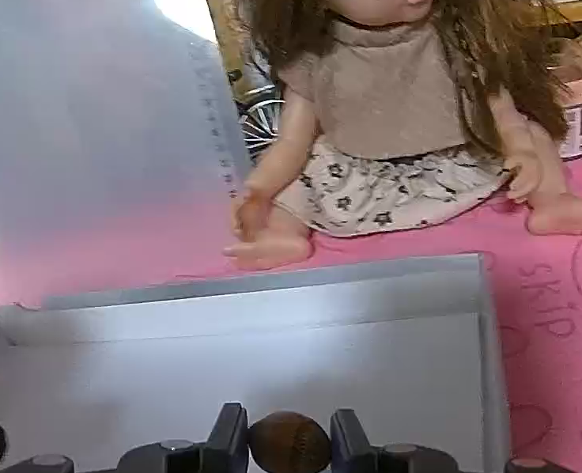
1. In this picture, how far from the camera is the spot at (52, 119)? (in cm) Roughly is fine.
39
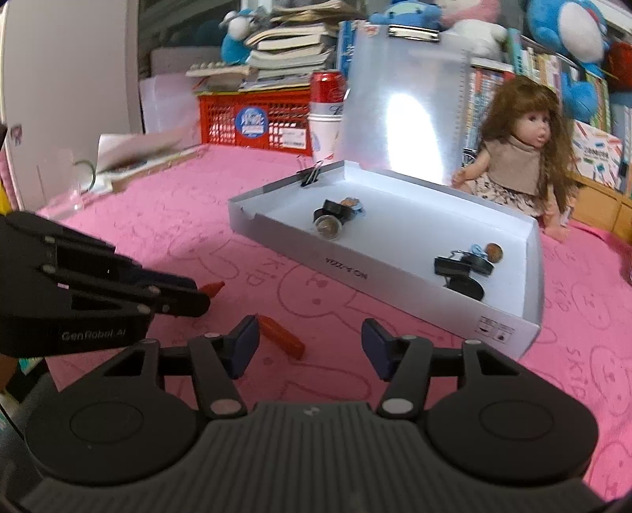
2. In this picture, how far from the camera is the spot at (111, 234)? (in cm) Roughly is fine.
31
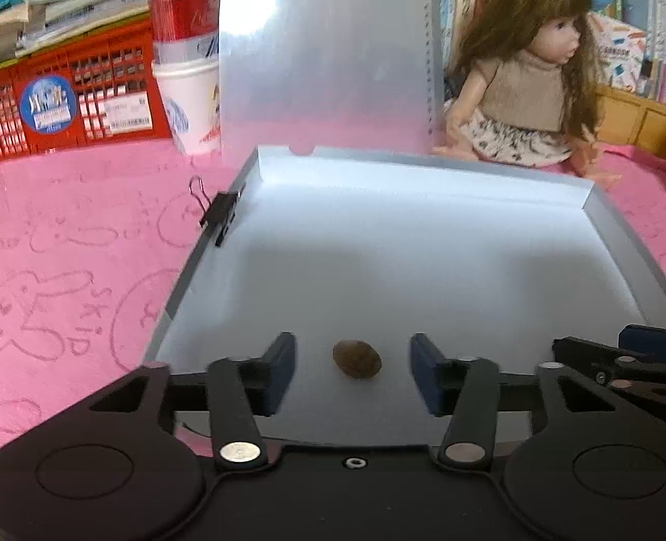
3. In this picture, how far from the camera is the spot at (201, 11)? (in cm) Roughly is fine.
27
